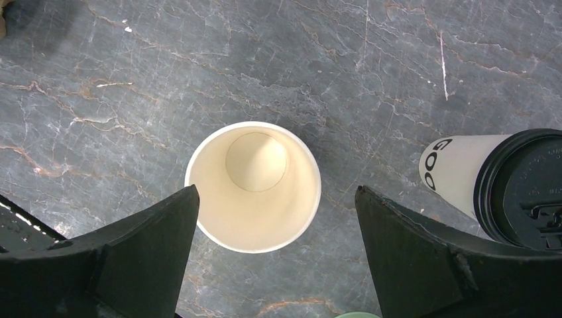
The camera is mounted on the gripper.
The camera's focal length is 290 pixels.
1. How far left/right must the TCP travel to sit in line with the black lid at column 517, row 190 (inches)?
Approximately 6.4 inches to the right.
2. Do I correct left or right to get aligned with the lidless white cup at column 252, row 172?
Easy: left.
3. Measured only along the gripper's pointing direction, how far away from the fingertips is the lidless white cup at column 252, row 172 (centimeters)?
Approximately 9.4 centimeters.
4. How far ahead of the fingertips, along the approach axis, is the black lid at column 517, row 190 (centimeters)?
That'd be 2.3 centimeters.
